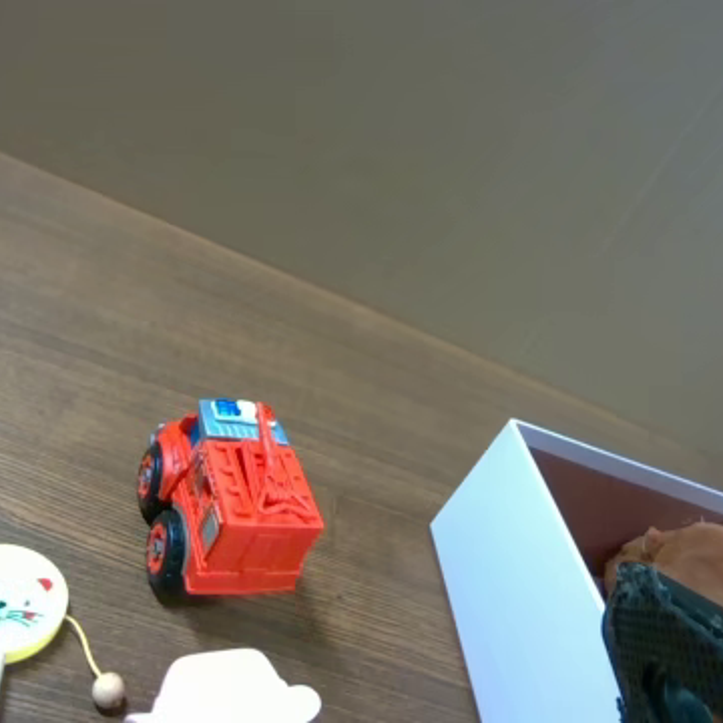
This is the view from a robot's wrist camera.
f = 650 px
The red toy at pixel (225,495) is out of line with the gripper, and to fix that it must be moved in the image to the right.
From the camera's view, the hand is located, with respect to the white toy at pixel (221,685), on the right.
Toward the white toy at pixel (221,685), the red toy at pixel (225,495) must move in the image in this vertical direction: down.
